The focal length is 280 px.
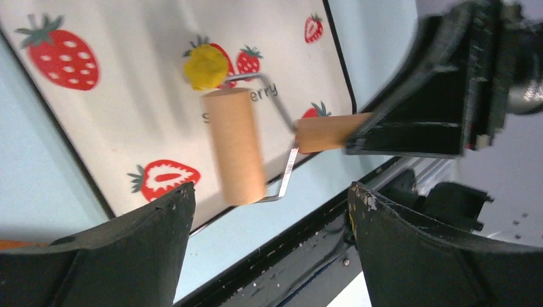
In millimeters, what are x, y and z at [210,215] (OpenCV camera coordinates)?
(-72, 71, 313)

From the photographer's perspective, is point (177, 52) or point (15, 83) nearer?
point (15, 83)

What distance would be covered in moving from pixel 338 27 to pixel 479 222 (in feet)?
1.115

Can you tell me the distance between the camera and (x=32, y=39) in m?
0.219

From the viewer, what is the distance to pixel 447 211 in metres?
0.381

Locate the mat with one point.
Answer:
(121,109)

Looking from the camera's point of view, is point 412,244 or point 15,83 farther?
point 15,83

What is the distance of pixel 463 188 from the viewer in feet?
1.295

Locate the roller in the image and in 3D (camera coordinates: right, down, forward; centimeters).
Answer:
(234,146), at (-3.1, -0.6, 21.6)

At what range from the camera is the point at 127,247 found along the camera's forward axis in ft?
0.263

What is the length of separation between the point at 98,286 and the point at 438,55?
8.50 inches

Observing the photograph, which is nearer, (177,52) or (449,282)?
(449,282)

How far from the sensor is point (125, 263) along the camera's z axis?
0.079 metres

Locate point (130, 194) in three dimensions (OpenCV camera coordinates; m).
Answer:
(-0.138, 0.040, 0.265)

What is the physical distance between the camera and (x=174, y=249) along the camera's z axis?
11.7 centimetres

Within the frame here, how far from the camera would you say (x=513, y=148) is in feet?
1.879

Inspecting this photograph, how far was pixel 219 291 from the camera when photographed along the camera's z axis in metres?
0.326

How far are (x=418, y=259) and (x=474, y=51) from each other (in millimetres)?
162

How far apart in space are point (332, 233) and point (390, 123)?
0.266 metres
